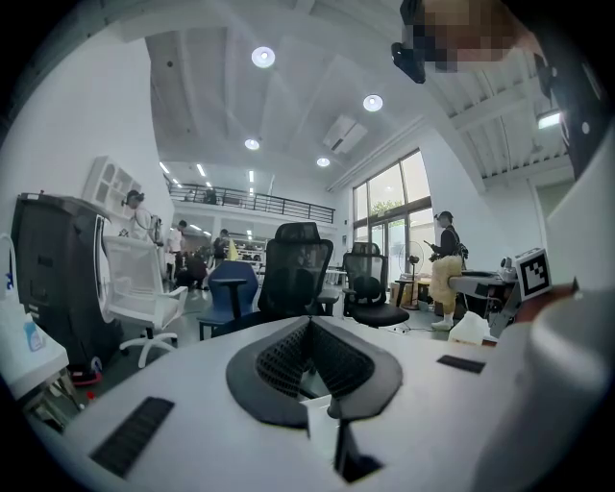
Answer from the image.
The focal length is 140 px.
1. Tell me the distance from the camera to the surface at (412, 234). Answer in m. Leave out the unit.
3.65
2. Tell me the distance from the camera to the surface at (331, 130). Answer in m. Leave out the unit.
4.04
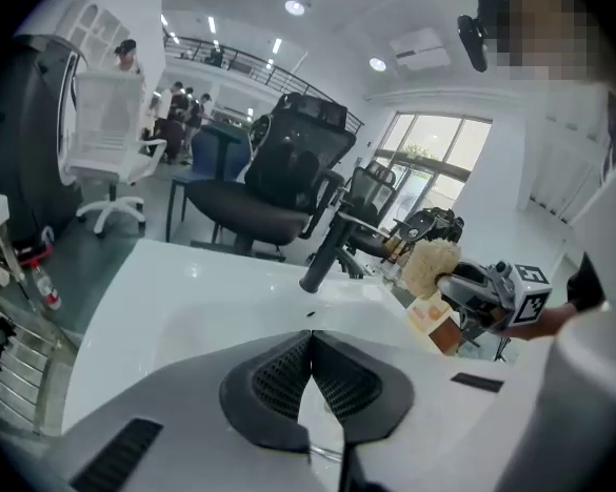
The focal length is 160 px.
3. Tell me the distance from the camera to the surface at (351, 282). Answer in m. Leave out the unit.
0.46
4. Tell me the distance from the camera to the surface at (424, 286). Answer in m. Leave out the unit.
0.20
